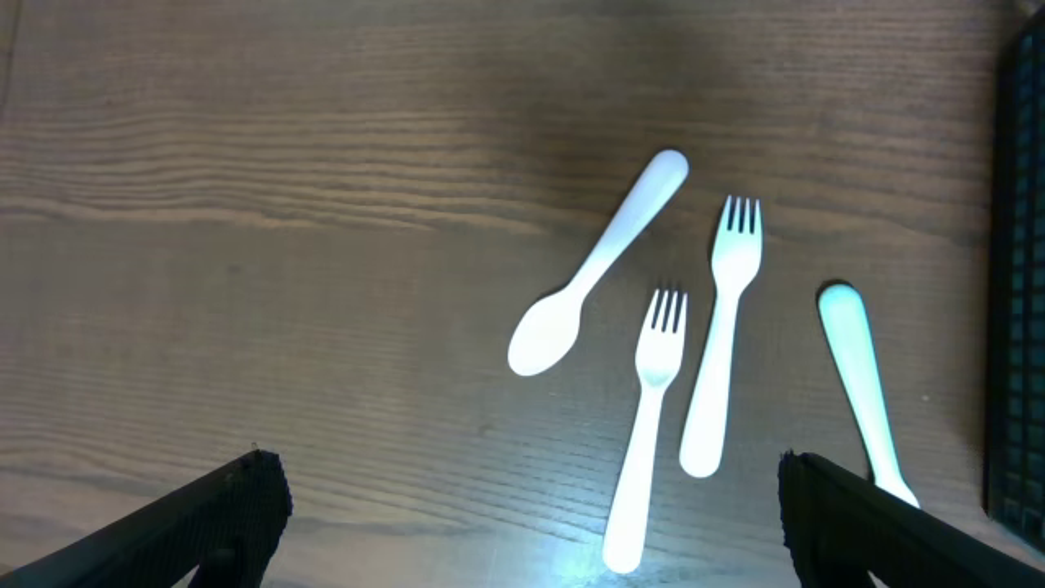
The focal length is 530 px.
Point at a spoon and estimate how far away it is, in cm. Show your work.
Location: (549, 325)
Endpoints: (514, 371), (686, 161)
Size in pixels = √((686 - 514)² + (371 - 161)²) = 271 px
True size ≈ 16.1 cm
Distance = focal length × true size / size in pixels = 530 × 16.1 / 271 = 31.5 cm
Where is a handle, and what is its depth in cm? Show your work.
Location: (709, 405)
Endpoints: (696, 476), (732, 297)
Size in pixels = √((732 - 696)² + (476 - 297)²) = 183 px
True size ≈ 10.3 cm
Distance = focal length × true size / size in pixels = 530 × 10.3 / 183 = 29.8 cm
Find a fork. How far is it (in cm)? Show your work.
Location: (738, 239)
Endpoints: (696, 476), (746, 200)
Size in pixels = √((746 - 696)² + (476 - 200)²) = 280 px
True size ≈ 16.0 cm
Distance = focal length × true size / size in pixels = 530 × 16.0 / 280 = 30.3 cm
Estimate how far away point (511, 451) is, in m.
0.318
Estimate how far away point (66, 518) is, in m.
0.371
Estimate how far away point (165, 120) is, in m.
0.390
